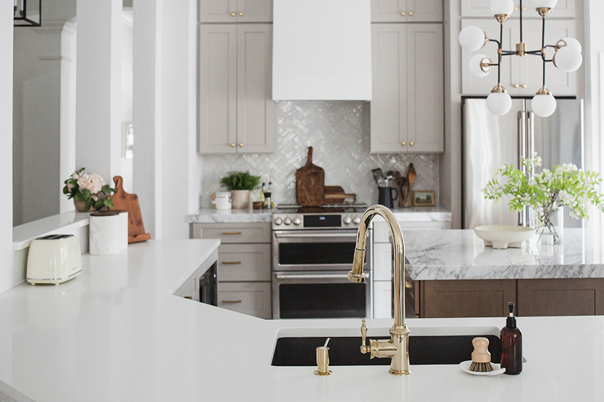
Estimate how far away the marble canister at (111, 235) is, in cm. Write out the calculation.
Opposite edges: (108, 210), (108, 254)
Actual span ≈ 19.8 cm
Span in pixels = 254 - 210 = 44 px
Focal length ≈ 570 px
Distance from the camera = focal length × actual span / span in pixels = 570 × 19.8 / 44 = 256.5 cm
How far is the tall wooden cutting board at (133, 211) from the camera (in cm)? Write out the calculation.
Opposite edges: (116, 175), (138, 241)
Actual span ≈ 35.4 cm
Span in pixels = √((138 - 116)² + (241 - 175)²) = 70 px
Distance from the camera = focal length × actual span / span in pixels = 570 × 35.4 / 70 = 288.3 cm
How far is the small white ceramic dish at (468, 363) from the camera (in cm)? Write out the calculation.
Opposite edges: (458, 365), (505, 370)
Actual span ≈ 10.2 cm
Span in pixels = √((505 - 458)² + (370 - 365)²) = 47 px
Distance from the camera = focal length × actual span / span in pixels = 570 × 10.2 / 47 = 123.7 cm
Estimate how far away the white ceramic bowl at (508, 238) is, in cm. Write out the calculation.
Opposite edges: (474, 232), (535, 232)
Actual span ≈ 29.0 cm
Span in pixels = 535 - 474 = 61 px
Distance from the camera = focal length × actual span / span in pixels = 570 × 29.0 / 61 = 271.0 cm
